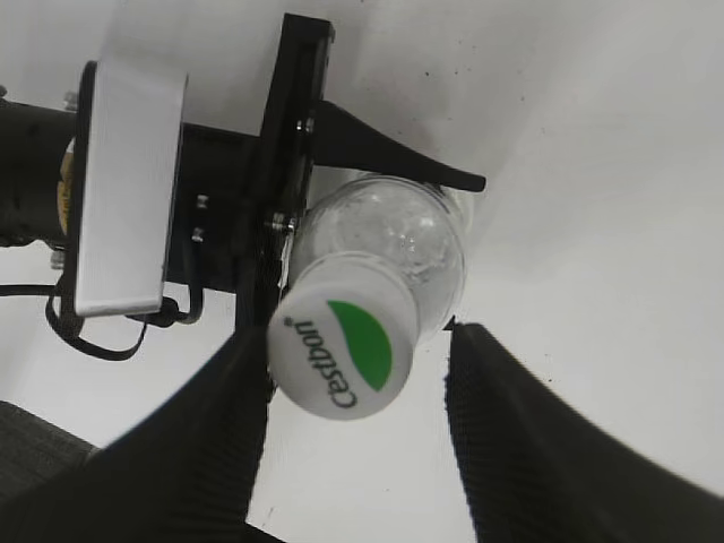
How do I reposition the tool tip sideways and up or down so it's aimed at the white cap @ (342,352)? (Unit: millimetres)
4 to the left, 7 up
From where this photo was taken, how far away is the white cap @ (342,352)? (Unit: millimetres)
114
